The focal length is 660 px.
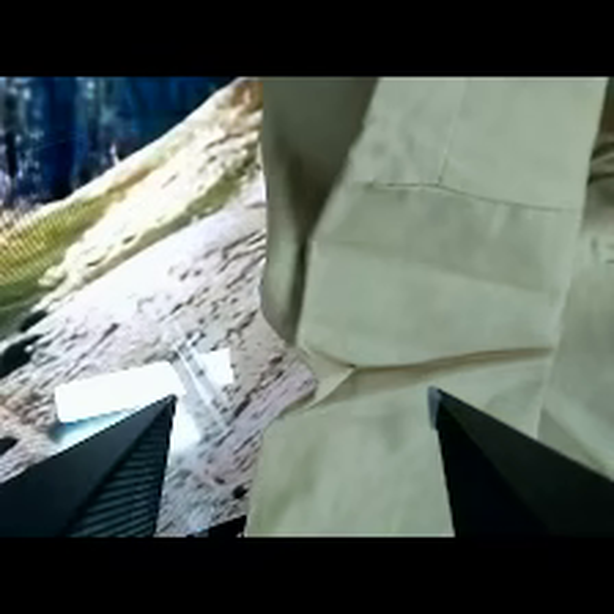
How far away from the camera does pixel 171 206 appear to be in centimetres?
19.3

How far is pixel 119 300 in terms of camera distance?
19.8 cm

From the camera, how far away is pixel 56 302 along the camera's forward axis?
19.0 cm

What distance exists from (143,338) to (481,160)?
0.387 feet

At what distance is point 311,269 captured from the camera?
20.3 centimetres

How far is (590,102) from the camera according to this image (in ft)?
0.67

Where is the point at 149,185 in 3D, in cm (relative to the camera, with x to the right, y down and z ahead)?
(-3.9, -3.8, 18.7)

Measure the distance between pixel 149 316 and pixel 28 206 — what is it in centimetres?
4.9

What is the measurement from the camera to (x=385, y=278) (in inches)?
8.24

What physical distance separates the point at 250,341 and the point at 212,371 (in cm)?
1.7

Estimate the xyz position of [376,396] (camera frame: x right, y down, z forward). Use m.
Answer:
(0.032, 0.028, 0.231)

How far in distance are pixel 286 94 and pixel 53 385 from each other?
0.364 ft

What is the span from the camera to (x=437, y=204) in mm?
202

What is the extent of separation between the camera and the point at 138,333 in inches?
8.10

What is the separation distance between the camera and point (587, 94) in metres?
0.20

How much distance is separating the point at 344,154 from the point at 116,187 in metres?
0.07

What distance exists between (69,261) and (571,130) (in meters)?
0.16

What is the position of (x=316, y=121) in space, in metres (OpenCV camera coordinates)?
(0.009, -0.056, 0.190)
